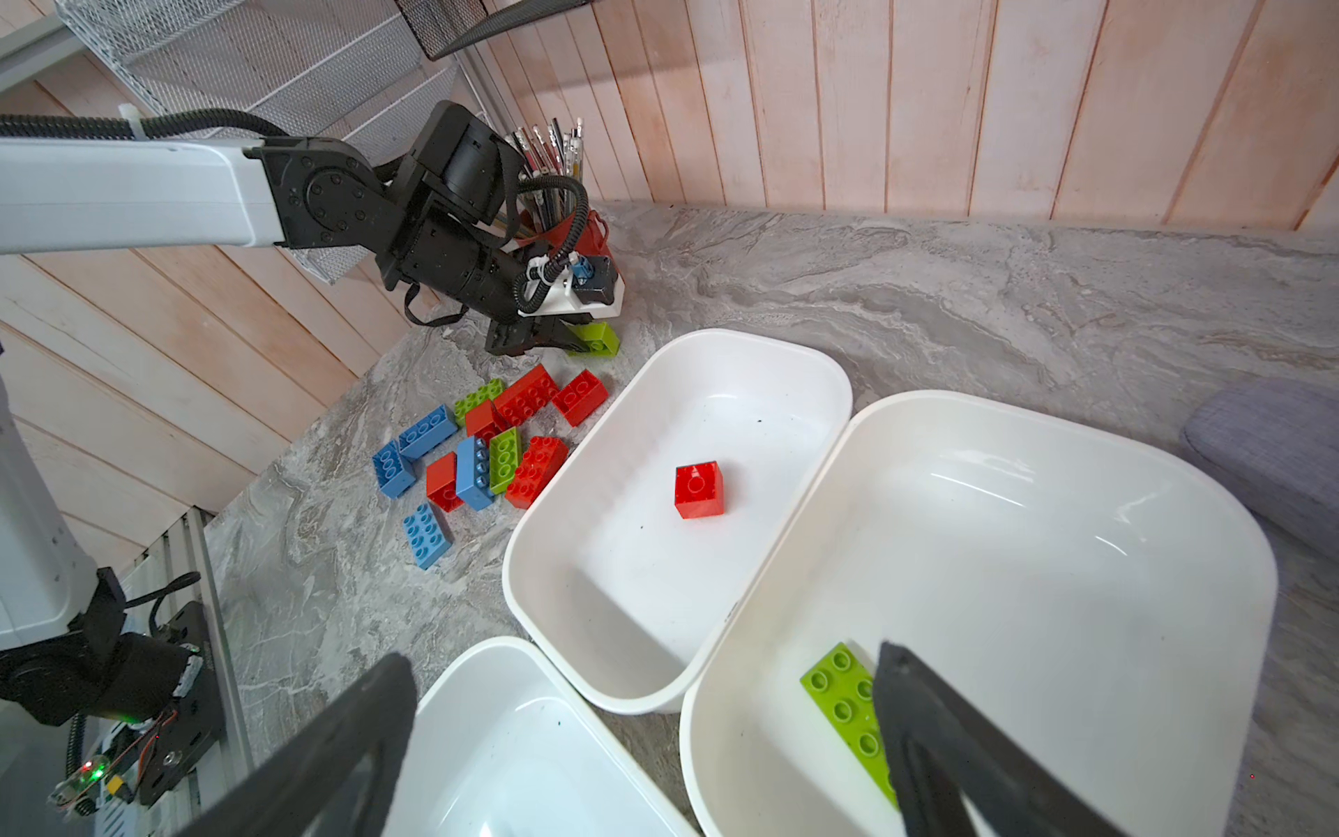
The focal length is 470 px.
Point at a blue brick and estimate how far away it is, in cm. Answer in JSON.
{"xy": [434, 425], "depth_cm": 53.0}
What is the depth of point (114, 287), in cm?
56.6
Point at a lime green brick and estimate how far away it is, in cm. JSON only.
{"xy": [504, 448], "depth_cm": 47.7}
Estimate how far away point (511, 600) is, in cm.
29.7
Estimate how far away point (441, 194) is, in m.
0.353
